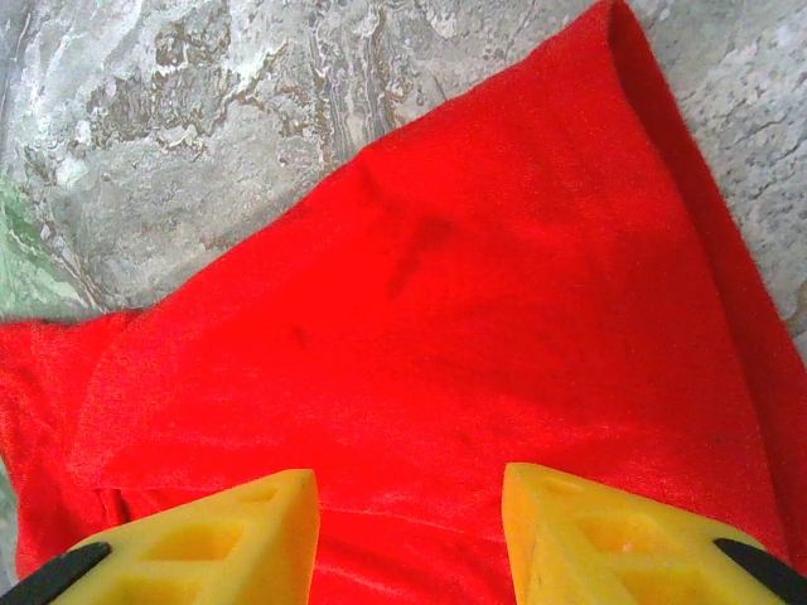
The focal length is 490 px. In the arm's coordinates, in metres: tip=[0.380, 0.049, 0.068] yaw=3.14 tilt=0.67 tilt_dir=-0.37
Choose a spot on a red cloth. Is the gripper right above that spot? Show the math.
Red cloth: at (522, 282)
Where the gripper would land: (511, 406)
Gap right in the image ≈ 0.001 m
Gap up in the image ≈ 0.033 m
Image right, in the arm's axes = (cos(yaw), sin(yaw)) = (cos(3.14), sin(3.14)) = (-1.000, 0.002)
Image up, in the arm's axes = (-sin(yaw), cos(yaw)) = (-0.002, -1.000)
Move = gap right × image right + gap up × image up = 0.001 × (-1.000, 0.002) + 0.033 × (-0.002, -1.000) = (-0.001, -0.033) m
New position = tip + move = (0.380, 0.049) + (-0.001, -0.033) = (0.379, 0.016) m
Length of the move = √((-0.001)² + (-0.033)²) = 0.033 m
Lined up (within 0.02 m)? 0.033 ≥ 0.02, so no
